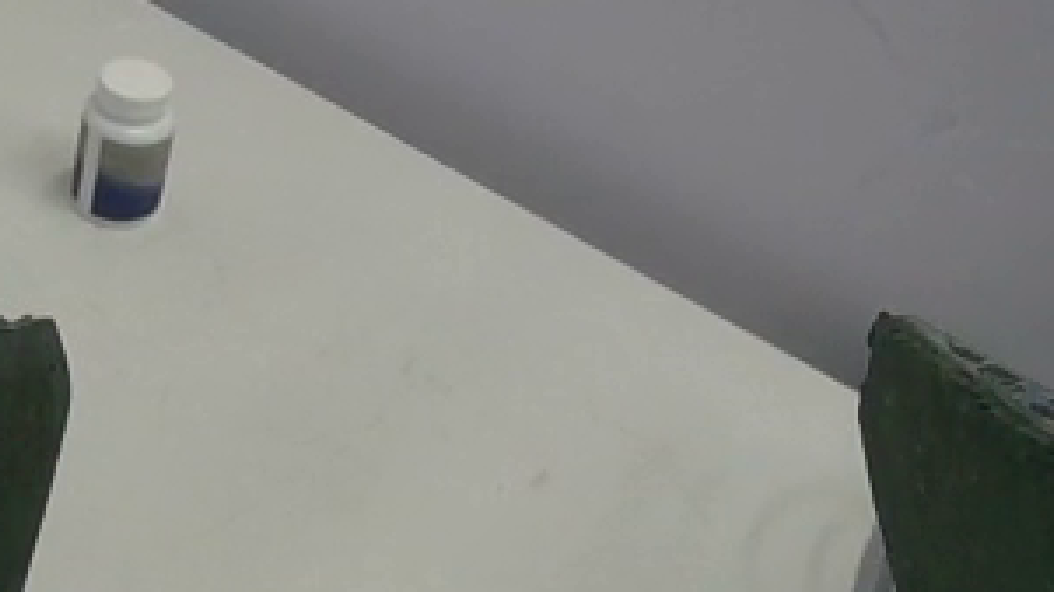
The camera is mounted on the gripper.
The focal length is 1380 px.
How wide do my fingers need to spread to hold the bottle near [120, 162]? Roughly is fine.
Approx. 46 mm
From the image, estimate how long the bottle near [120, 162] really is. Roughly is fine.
Approx. 91 mm
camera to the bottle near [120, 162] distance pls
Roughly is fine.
Approx. 742 mm
